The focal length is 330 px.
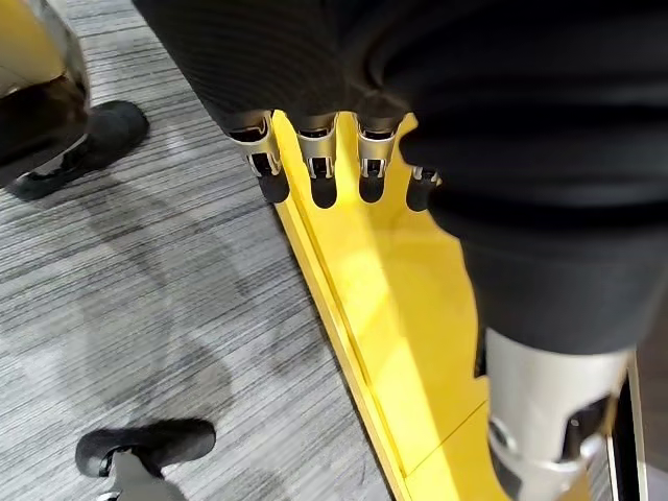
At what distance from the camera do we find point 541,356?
0.205 feet

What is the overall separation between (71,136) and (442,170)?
0.29m

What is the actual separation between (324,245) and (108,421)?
43.5 centimetres

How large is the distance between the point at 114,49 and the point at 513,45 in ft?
2.19

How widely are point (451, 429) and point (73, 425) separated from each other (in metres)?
0.60

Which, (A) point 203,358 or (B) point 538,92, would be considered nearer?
(B) point 538,92

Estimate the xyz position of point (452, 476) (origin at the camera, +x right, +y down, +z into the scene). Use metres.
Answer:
(0.195, 0.363, 0.575)

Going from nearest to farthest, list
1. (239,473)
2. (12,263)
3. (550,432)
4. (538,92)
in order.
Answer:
(538,92) < (550,432) < (12,263) < (239,473)

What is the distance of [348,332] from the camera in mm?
482

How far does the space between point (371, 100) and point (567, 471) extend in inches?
3.95

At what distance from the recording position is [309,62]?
7.0cm

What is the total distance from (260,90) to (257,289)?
1.800ft

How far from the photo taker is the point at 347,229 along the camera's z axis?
47.1 cm

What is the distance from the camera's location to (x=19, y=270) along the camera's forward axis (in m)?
0.46

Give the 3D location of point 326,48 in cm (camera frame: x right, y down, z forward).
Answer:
(-0.3, -4.4, 6.5)

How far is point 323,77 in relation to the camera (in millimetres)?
75

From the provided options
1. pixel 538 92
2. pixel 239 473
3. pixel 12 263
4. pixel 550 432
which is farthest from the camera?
pixel 239 473

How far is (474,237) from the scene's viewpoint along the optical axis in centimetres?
6.1

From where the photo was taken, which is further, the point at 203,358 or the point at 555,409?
the point at 203,358

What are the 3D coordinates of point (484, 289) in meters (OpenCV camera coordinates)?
(0.029, 0.004, 0.066)

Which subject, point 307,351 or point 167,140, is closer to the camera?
point 167,140

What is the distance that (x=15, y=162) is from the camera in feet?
0.71

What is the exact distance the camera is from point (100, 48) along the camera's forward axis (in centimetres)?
49.6
